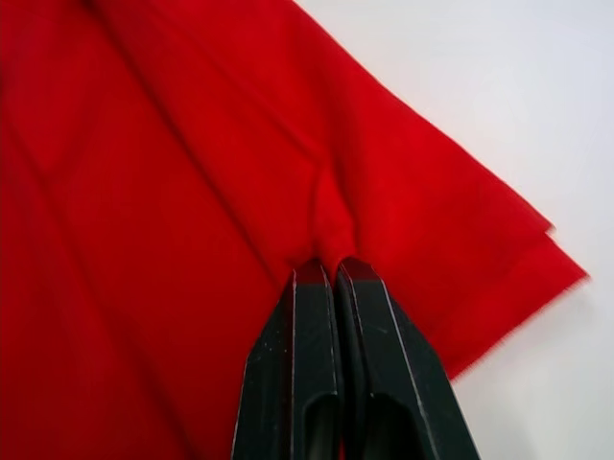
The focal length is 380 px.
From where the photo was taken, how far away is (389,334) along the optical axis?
64 millimetres

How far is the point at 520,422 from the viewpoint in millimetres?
87

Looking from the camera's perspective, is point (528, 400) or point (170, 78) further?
point (170, 78)

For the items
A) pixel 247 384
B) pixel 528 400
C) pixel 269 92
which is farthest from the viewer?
pixel 269 92

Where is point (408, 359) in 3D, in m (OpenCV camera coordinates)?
(0.016, 0.022, 0.060)

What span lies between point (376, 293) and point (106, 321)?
71mm

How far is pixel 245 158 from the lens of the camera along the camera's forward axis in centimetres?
11.4

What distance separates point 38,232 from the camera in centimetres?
10.9

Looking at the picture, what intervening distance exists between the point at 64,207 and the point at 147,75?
5.5cm

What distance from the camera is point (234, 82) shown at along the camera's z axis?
129 mm

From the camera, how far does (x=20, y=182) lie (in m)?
0.116

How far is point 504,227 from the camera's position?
9.4 cm

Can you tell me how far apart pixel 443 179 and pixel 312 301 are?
0.058m

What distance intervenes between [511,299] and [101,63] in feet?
0.519

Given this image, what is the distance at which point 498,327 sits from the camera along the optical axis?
0.274 ft

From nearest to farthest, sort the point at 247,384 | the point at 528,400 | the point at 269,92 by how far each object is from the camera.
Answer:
the point at 247,384 < the point at 528,400 < the point at 269,92

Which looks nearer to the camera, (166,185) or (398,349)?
(398,349)

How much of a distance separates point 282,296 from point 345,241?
29 millimetres

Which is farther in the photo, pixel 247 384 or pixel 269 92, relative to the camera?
pixel 269 92

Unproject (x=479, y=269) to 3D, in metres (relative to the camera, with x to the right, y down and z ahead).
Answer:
(0.042, 0.011, 0.091)

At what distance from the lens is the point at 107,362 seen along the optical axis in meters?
0.091

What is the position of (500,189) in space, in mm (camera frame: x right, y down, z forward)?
(51, -10, 99)

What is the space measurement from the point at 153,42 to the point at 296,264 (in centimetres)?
10.4
